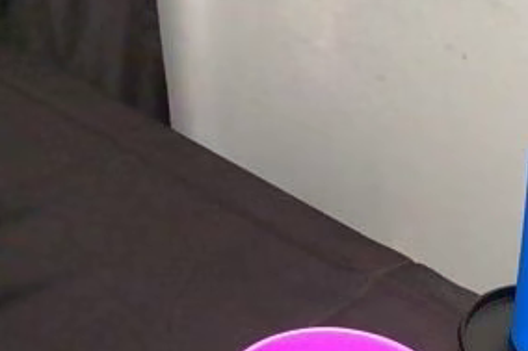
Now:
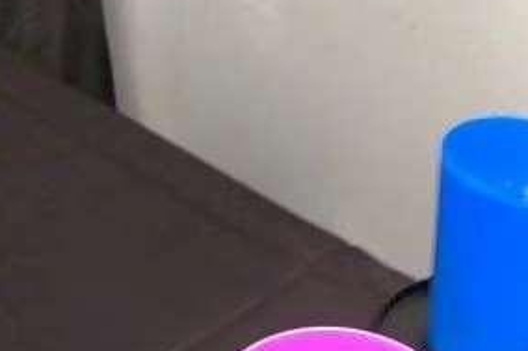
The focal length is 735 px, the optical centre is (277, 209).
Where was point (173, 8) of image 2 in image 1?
[228, 40]
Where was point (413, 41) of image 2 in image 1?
[466, 70]
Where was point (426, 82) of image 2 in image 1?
[479, 109]
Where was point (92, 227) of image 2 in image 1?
[169, 244]
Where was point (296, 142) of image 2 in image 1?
[348, 168]
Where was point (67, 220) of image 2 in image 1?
[146, 237]
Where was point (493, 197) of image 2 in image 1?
out of view
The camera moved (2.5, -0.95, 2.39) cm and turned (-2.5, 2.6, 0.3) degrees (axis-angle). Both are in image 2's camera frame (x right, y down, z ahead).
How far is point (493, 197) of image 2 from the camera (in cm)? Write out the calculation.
Match in image 1: out of view, so can't triangulate
Estimated depth: about 21.7 cm
